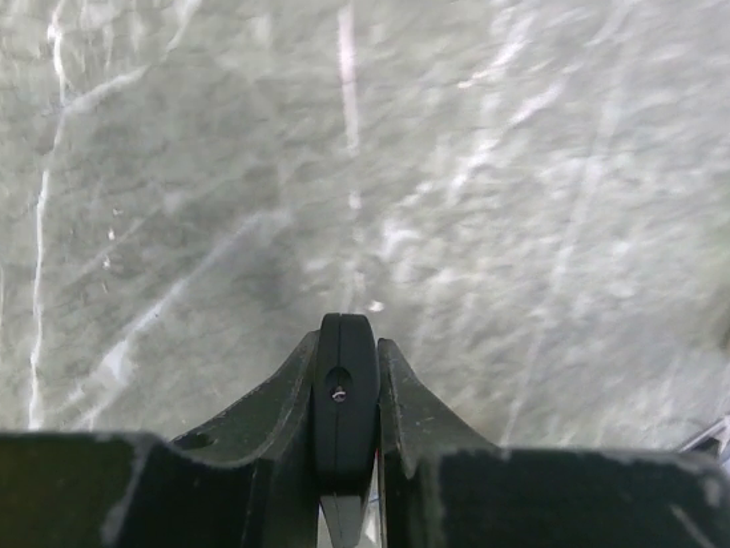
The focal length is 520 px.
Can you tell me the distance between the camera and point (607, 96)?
0.33 metres

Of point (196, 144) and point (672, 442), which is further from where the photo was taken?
point (672, 442)

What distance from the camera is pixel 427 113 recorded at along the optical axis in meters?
0.25

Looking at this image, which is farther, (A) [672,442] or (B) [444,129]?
(A) [672,442]

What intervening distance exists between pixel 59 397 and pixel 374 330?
142 mm

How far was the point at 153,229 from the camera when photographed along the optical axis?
199 mm

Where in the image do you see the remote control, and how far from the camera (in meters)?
(347, 430), 0.098 meters

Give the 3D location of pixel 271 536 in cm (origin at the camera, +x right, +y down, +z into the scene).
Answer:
(-1.1, 3.2, 6.2)

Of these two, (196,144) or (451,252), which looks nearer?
(196,144)

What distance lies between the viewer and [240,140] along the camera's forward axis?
0.21 metres

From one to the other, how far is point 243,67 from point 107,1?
1.93 inches

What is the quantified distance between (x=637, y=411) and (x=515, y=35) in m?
0.35

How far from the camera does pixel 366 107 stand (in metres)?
0.24

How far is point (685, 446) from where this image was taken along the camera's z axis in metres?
0.54

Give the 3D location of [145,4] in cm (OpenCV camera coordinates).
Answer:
(-7.5, -9.2, 18.1)

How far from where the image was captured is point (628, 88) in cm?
33.5

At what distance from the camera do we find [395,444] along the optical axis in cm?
7.6

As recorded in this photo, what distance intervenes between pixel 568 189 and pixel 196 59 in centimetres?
23.4
